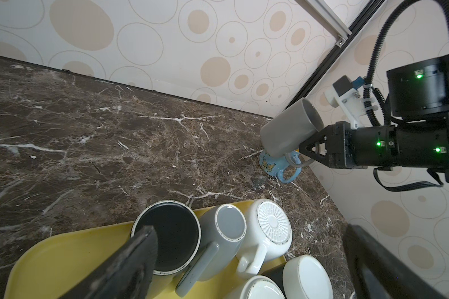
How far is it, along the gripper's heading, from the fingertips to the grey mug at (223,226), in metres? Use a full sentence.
Counting only the direction the gripper points, the grey mug at (223,226) is ahead of the jaw tips by 0.118 m.

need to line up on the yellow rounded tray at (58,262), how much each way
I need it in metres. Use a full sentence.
You point straight at the yellow rounded tray at (58,262) after moving 0.227 m left and 0.144 m down.

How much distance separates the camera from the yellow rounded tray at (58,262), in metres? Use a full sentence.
Seen from the camera, the yellow rounded tray at (58,262) lies at a depth of 0.225 m.

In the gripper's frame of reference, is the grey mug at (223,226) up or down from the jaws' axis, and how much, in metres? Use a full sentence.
The up/down offset of the grey mug at (223,226) from the tool axis, in the gripper frame, is 0.141 m down.

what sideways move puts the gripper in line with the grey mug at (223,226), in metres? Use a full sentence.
Taken left-right from the claw, the grey mug at (223,226) is located 0.035 m left.

